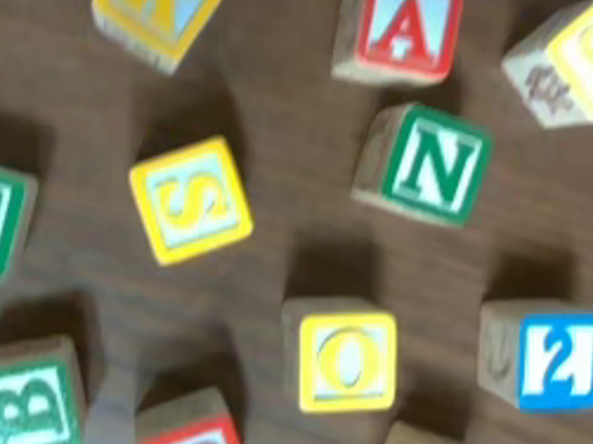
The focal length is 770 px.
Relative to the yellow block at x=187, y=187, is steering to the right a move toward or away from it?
away from
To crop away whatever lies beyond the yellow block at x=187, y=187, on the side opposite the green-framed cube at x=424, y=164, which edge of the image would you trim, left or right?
left
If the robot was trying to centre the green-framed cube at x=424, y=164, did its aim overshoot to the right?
no
